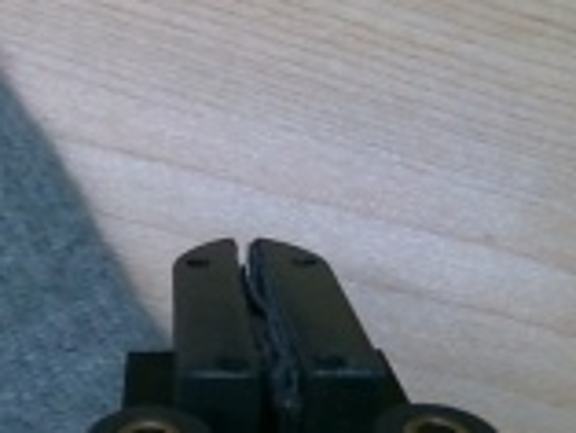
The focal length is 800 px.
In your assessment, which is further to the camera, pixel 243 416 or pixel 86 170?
pixel 86 170

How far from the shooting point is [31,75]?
0.439 feet

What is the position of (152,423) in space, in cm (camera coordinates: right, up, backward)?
(-1.2, -1.9, -7.0)

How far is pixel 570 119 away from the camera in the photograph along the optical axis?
145mm

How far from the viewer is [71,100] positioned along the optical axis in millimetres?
133

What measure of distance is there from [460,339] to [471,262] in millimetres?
13

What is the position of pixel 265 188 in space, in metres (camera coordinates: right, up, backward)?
(-0.004, 0.004, -0.133)

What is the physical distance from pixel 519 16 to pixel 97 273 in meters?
0.088

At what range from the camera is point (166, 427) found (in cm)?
6.9

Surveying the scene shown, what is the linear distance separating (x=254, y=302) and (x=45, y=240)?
0.047m

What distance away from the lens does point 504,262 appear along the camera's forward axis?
0.135 meters

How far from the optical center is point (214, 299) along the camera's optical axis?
8.8 cm

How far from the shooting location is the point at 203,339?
79 mm

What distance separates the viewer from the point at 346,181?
135mm

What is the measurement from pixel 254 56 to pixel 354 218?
0.033 meters

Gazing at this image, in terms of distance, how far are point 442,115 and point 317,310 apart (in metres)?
0.067

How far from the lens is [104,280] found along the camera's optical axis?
0.123 metres

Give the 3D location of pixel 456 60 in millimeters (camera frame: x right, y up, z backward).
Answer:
(29, 27, -146)

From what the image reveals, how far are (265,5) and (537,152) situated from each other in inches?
2.09

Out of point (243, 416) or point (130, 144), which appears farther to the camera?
point (130, 144)
